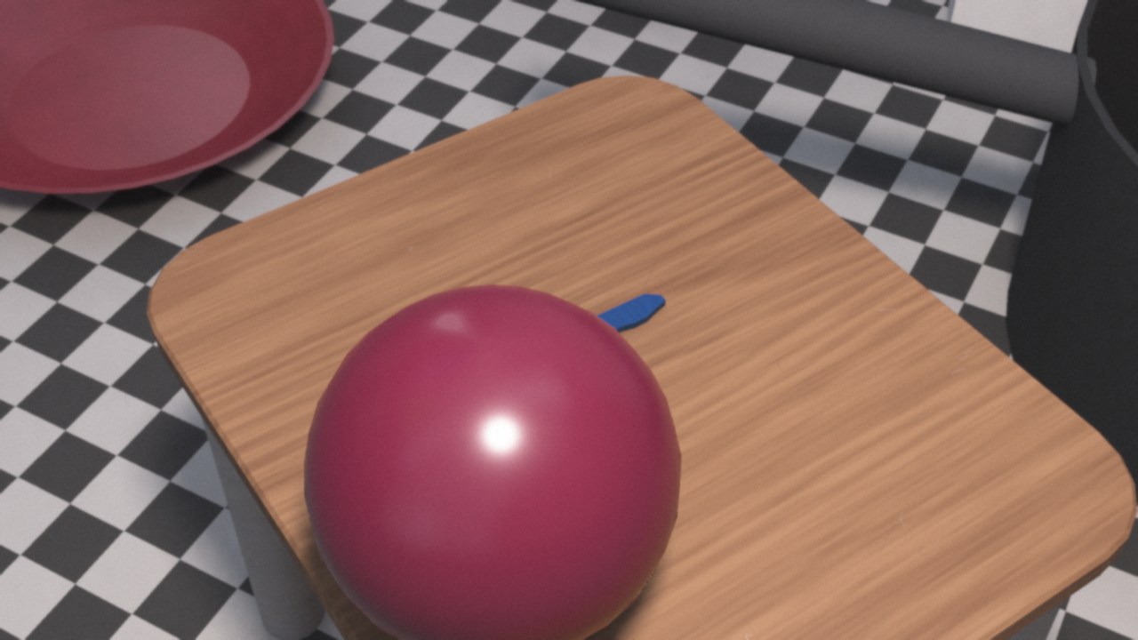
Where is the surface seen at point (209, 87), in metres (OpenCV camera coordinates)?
(-0.154, -0.099, 0.609)

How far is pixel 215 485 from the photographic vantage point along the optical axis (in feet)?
1.531

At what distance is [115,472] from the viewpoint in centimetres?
47.1

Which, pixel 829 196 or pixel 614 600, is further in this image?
pixel 829 196

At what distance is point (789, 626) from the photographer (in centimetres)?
27.0

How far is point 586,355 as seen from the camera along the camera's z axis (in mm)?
234

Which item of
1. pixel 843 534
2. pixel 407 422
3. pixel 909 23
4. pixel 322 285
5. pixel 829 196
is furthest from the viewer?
pixel 829 196

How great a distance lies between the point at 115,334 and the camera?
1.686 ft

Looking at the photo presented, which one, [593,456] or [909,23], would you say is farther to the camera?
[909,23]

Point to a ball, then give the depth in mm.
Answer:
(492, 469), 221 mm

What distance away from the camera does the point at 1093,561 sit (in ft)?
0.920

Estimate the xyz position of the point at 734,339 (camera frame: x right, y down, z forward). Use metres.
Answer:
(0.037, 0.004, 0.322)

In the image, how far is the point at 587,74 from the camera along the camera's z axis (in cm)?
62.1

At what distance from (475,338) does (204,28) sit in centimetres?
45.3

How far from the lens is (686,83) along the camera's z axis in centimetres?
61.6

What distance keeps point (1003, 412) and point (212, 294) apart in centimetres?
18.1

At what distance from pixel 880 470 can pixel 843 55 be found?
0.178 m

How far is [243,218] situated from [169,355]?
24.4cm
